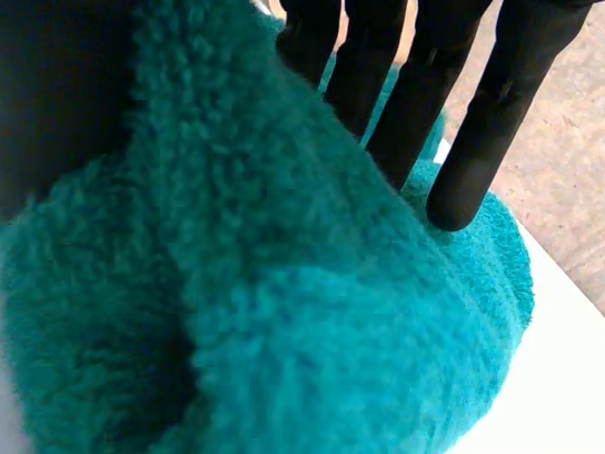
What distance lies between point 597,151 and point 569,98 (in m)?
0.09

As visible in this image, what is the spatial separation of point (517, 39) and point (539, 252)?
1.822 feet

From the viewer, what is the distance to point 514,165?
64.9 centimetres

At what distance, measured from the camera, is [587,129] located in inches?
23.11

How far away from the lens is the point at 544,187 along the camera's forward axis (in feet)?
2.02

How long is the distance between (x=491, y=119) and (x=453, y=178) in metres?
0.02

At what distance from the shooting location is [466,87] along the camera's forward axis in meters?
0.71

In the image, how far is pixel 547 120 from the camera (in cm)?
62.4

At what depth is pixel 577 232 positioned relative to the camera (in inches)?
22.86

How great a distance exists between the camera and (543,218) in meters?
0.61

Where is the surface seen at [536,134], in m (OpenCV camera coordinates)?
(0.347, -0.138, 0.633)

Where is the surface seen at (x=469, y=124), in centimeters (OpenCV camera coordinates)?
(4.6, -2.8, 11.7)

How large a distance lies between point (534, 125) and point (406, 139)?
2.011 feet

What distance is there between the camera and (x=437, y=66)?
0.12 meters

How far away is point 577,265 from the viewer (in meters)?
0.58

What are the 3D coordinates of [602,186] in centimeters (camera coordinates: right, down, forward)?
(40.1, -5.4, 56.8)

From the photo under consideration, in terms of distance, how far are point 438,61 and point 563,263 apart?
0.57m
